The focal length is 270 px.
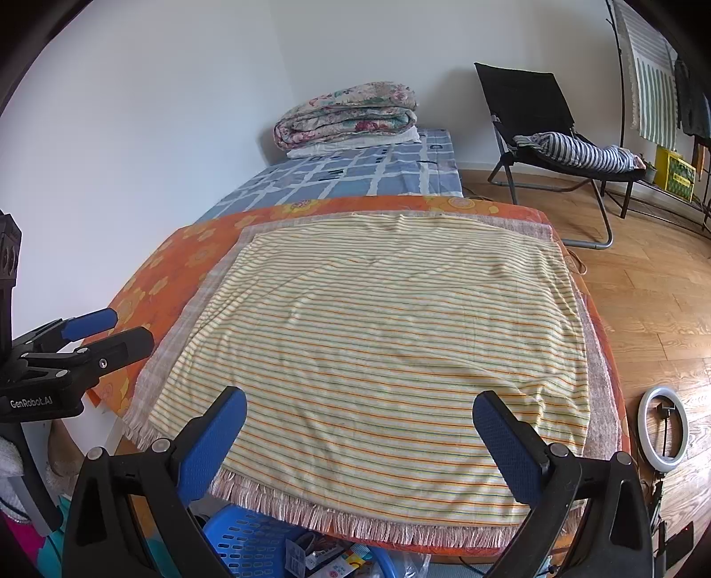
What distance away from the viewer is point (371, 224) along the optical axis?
49.6 centimetres

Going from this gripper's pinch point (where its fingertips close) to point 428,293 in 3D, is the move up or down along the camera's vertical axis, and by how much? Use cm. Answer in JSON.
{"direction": "up", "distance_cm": 5.8}

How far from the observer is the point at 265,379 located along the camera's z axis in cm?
30.0

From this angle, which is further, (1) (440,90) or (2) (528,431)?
(1) (440,90)

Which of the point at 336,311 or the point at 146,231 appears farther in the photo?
the point at 146,231

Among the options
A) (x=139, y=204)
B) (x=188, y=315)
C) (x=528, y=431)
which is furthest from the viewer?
(x=139, y=204)

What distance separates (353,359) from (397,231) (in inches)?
10.32

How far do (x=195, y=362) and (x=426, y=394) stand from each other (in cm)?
30.7

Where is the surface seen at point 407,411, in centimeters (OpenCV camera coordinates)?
(4.8, 9.8, 24.8)

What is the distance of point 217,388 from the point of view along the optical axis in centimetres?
30.2

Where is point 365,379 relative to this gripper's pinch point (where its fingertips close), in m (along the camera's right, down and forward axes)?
(0.008, 0.036, 0.152)

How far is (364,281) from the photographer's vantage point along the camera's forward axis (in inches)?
15.22

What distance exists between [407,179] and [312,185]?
0.33 m

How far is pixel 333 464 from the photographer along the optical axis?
22.3 centimetres

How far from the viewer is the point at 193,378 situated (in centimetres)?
31.5

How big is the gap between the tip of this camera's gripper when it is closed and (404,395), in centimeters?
14.8

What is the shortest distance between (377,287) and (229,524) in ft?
1.27

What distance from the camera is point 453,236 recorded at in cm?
43.4

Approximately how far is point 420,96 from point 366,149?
696mm

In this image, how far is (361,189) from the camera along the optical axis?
2.424 feet

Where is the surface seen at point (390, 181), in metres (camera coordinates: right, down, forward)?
(0.099, -0.378, 0.745)

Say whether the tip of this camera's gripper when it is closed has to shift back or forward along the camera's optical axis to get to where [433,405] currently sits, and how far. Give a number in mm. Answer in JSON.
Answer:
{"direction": "forward", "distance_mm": 118}

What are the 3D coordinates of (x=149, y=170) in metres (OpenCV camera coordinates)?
(-0.764, -0.510, 0.687)

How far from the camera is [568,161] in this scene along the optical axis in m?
0.60

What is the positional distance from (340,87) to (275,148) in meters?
0.64

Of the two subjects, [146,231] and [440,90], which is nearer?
[146,231]

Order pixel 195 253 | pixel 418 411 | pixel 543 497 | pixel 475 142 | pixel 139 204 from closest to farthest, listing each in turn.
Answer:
1. pixel 543 497
2. pixel 418 411
3. pixel 195 253
4. pixel 139 204
5. pixel 475 142
